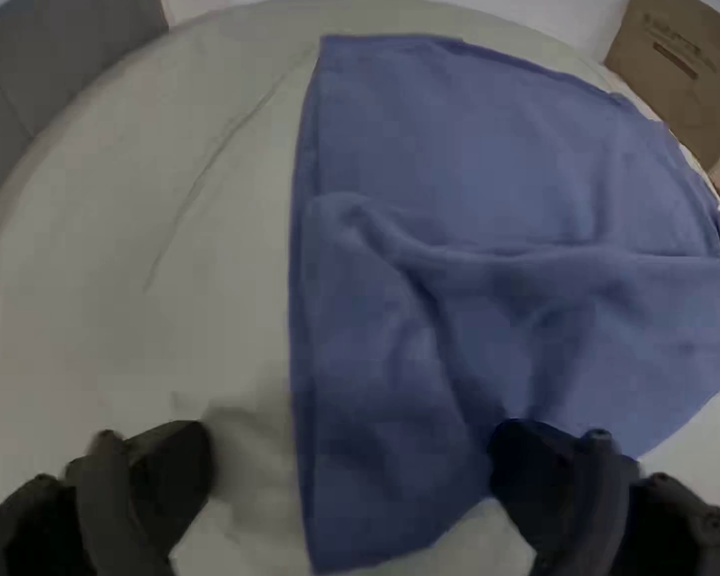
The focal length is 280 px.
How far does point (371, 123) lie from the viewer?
0.395 ft

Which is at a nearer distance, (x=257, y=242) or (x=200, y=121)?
(x=257, y=242)

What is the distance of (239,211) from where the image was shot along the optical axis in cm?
10.0

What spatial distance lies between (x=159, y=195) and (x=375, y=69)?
137 mm

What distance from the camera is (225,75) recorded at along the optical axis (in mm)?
155

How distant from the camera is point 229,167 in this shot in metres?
0.108

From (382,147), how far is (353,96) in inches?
1.70

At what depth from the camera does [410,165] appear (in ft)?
0.364

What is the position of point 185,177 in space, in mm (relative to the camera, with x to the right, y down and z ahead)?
(-80, -52, 108)

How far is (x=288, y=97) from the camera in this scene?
13.1 cm

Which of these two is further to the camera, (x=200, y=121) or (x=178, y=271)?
(x=200, y=121)

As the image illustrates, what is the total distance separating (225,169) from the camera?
0.108 metres

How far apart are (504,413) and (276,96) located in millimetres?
188

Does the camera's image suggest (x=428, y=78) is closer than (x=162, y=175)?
No

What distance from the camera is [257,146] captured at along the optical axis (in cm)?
11.3

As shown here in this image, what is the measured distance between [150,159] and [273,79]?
9.0cm

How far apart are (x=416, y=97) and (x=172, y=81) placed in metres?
0.213

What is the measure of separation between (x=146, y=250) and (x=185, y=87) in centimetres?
16.1

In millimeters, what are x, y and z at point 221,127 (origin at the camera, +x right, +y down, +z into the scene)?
(-73, -86, 123)

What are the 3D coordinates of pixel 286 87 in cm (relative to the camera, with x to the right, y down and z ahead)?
(-4.3, -12.0, 13.7)

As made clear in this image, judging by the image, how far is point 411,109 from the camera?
0.402ft
